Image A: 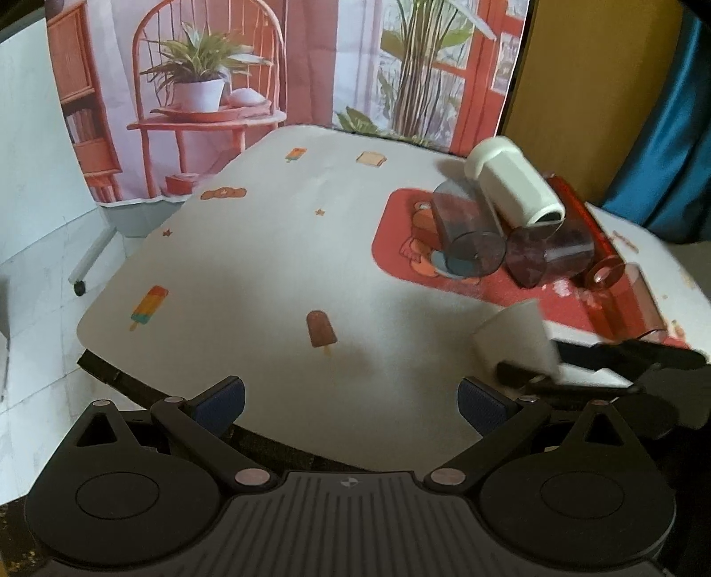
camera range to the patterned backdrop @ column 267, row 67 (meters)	0.57
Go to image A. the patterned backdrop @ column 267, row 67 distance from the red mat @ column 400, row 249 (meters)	0.56
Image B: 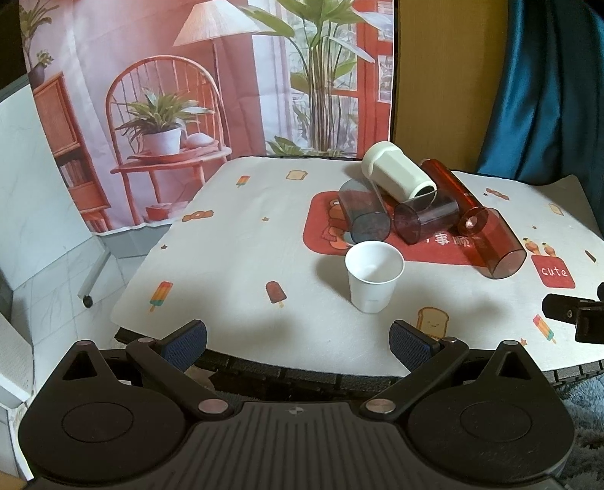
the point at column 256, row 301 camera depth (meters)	0.34
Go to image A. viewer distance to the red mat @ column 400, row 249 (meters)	0.34
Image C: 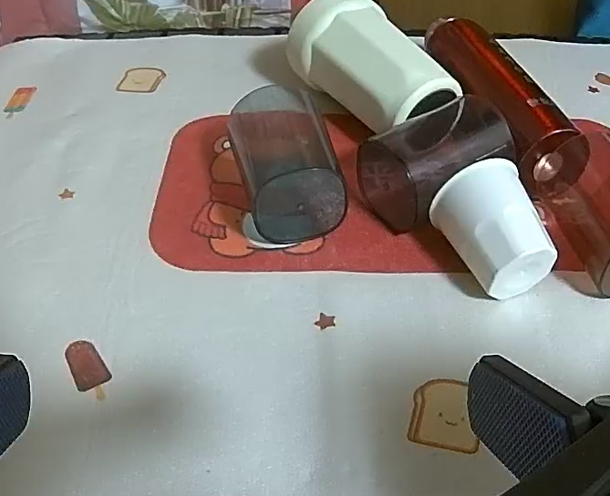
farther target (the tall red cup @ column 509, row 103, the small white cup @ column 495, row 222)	tall red cup
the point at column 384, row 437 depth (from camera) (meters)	0.34
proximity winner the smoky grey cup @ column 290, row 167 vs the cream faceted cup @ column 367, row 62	smoky grey cup
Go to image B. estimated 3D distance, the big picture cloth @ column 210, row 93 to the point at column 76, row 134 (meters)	0.52
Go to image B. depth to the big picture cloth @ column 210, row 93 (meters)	0.69
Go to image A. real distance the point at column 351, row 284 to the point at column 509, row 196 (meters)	0.22
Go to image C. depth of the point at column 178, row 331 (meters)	0.38
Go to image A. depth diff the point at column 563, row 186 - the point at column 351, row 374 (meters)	0.14
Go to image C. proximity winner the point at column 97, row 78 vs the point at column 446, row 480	point at column 446, row 480
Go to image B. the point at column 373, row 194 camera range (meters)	0.40
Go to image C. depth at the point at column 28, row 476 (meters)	0.31
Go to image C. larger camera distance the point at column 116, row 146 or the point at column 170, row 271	point at column 116, row 146
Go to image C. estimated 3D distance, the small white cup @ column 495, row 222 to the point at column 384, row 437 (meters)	0.14
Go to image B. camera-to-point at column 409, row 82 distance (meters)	0.64
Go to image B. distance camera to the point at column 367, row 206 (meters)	0.38
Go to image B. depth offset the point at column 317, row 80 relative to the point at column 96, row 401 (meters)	0.63
